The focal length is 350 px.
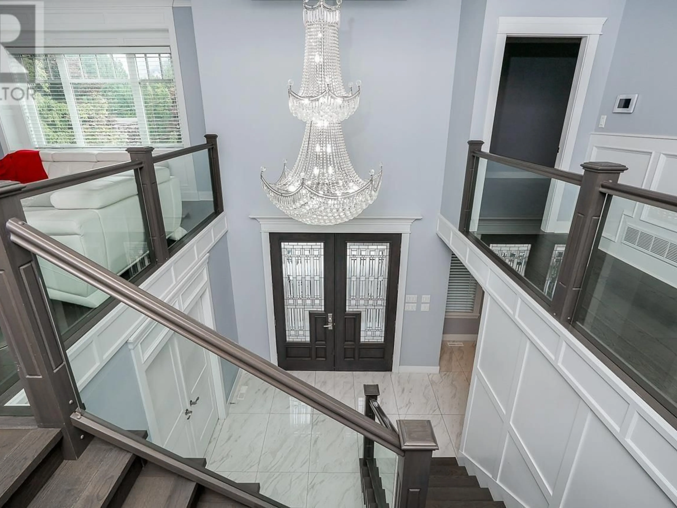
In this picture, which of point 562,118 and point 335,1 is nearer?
point 335,1

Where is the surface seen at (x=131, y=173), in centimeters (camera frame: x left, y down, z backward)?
(144, -56, -241)

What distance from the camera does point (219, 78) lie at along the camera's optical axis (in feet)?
12.9

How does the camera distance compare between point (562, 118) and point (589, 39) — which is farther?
point (562, 118)

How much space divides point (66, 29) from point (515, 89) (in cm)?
596

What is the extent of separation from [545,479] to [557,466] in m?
0.20

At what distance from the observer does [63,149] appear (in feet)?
15.7

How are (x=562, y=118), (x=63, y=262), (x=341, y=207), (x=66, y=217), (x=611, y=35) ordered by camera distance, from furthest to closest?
(x=562, y=118), (x=611, y=35), (x=341, y=207), (x=66, y=217), (x=63, y=262)

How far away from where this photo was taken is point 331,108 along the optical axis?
2425mm

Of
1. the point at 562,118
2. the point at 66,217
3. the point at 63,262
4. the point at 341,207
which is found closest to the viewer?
the point at 63,262

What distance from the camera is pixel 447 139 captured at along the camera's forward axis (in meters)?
4.19

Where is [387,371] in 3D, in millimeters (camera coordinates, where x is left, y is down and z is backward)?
(-744, 1782, -5296)

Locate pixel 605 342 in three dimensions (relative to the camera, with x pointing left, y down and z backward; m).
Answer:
(-1.41, 0.47, -1.86)

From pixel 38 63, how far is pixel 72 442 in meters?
5.28

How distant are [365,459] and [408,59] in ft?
14.0

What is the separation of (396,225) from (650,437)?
10.6 ft

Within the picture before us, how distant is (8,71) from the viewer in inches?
176

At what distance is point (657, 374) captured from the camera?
1.61 meters

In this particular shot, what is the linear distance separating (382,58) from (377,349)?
152 inches

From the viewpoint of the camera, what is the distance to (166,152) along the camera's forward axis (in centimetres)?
381

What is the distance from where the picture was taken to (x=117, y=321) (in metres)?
2.20

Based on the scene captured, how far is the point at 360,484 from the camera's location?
3.61 m

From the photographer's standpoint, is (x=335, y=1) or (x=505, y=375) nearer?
(x=505, y=375)
